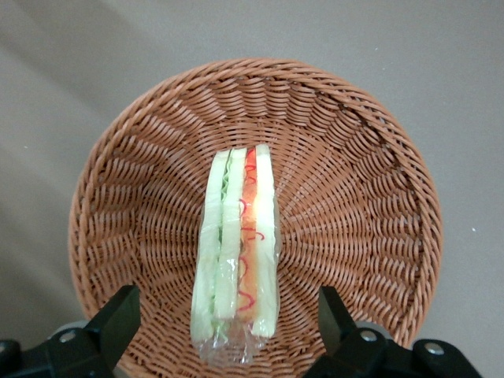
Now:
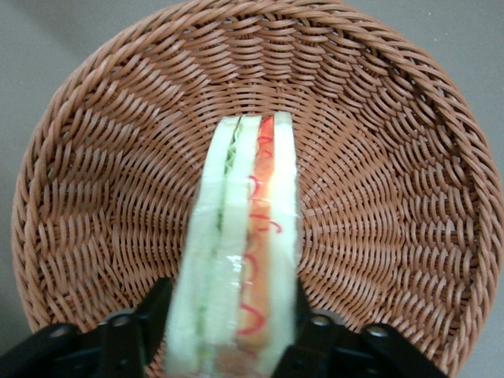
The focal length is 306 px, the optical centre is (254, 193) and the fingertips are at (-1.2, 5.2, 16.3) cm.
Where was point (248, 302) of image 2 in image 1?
[243, 289]
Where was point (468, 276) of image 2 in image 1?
[419, 259]
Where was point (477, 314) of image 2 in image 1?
[426, 287]
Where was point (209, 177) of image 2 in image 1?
[210, 203]
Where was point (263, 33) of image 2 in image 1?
[240, 88]
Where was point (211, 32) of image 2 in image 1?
[201, 92]
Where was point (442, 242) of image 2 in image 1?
[399, 233]
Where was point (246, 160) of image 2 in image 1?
[236, 186]
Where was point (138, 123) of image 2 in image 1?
[152, 161]
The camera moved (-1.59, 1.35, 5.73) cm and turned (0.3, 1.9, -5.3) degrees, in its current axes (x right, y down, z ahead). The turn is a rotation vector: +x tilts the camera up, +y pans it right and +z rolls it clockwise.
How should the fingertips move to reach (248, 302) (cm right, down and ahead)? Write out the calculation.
Match in image 1: (243, 289)
Lens distortion: small
Without the rotation = (243, 289) rotated by (-0.3, -1.9, 5.3) degrees = (224, 289)
Parallax in x = 224 - 248 = -24 px
Pixels from centre = 224 - 254 = -30 px
Depth = (focal length · move right - pixels from centre · move ahead) / parallax = (306 · (-1.59) - (-30) · 5.73) / (-24) = (-486.54 - (-171.9)) / (-24) = -314.64 / (-24) = 13.1 cm
Right of the camera = (x - centre x) · depth / focal length = (248 - 254) · 13.1 / 306 = -0.3 cm
Down from the camera = (y - centre y) · depth / focal length = (302 - 193) · 13.1 / 306 = 4.7 cm
Offset = (right, down, depth) - fingertips = (-0.3, 4.7, 13.1) - (-1.2, 5.2, 16.3) = (0.9, -0.5, -3.2) cm
Between the fingers? maybe
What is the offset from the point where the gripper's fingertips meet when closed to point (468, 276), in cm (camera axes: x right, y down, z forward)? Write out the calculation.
Match in image 1: (419, 259)
Lens distortion: small
Without the rotation = (419, 259) rotated by (-0.3, -1.9, 5.3) degrees = (400, 274)
Parallax in x = 400 - 468 = -68 px
Pixels from centre = 400 - 254 = 146 px
Depth = (focal length · move right - pixels from centre · move ahead) / parallax = (306 · (-1.59) - 146 · 5.73) / (-68) = (-486.54 - 836.58) / (-68) = -1323.12 / (-68) = 19.5 cm
Right of the camera ≈ 13.8 cm
Down from the camera ≈ 5.4 cm
Offset = (right, down, depth) - fingertips = (13.8, 5.4, 19.5) - (-1.2, 5.2, 16.3) = (15.0, 0.2, 3.2) cm
Between the fingers? no
